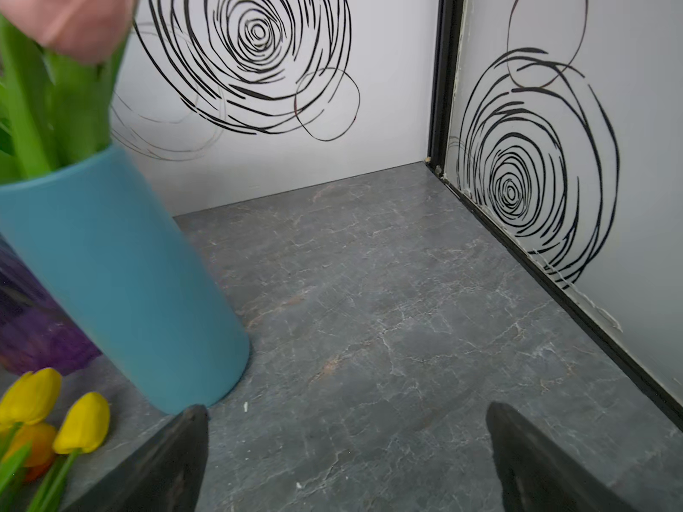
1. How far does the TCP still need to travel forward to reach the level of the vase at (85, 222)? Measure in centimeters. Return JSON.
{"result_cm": 8.4}
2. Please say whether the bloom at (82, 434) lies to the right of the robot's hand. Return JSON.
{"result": false}
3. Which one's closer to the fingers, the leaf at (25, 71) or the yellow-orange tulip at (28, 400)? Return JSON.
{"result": "leaf"}
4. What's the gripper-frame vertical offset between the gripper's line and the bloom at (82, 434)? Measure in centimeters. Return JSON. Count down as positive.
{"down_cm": 14.9}
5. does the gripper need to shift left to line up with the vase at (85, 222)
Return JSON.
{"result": true}
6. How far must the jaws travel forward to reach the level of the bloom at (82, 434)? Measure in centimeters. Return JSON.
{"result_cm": 9.0}
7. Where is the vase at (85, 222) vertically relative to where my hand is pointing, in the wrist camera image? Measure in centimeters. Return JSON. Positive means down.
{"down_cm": -3.2}
